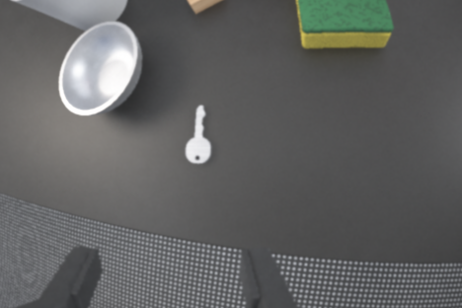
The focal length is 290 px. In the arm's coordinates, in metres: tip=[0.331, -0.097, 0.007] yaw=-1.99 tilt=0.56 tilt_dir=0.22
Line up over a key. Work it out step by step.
Key: pixel (198, 141)
Spot straight below the gripper: (232, 228)
Offset right in the picture: about -0.023 m
Offset up in the picture: about 0.064 m
Picture right, in the arm's axes = (cos(yaw), sin(yaw)) = (cos(-1.99), sin(-1.99)) = (-0.407, -0.913)
Picture up, in the arm's axes = (-sin(yaw), cos(yaw)) = (0.913, -0.407)
Move = offset right * picture right + offset up * picture up = -0.023 * (-0.407, -0.913) + 0.064 * (0.913, -0.407) = (0.068, -0.005) m
New position = tip + move = (0.331, -0.097) + (0.068, -0.005) = (0.399, -0.102) m
Length of the move = sqrt(0.068^2 + (-0.005)^2) = 0.068 m
Already lined up (within 0.02 m)? 0.068 >= 0.02, so no
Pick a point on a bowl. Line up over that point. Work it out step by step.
Bowl: pixel (101, 69)
Spot straight below the gripper: (232, 228)
Offset right in the picture: about -0.120 m
Offset up in the picture: about 0.141 m
Picture right, in the arm's axes = (cos(yaw), sin(yaw)) = (cos(-1.99), sin(-1.99)) = (-0.407, -0.913)
Picture up, in the arm's axes = (-sin(yaw), cos(yaw)) = (0.913, -0.407)
Move = offset right * picture right + offset up * picture up = -0.120 * (-0.407, -0.913) + 0.141 * (0.913, -0.407) = (0.178, 0.052) m
New position = tip + move = (0.331, -0.097) + (0.178, 0.052) = (0.509, -0.045) m
Length of the move = sqrt(0.178^2 + 0.052^2) = 0.185 m
Already lined up (within 0.02 m)? 0.185 >= 0.02, so no
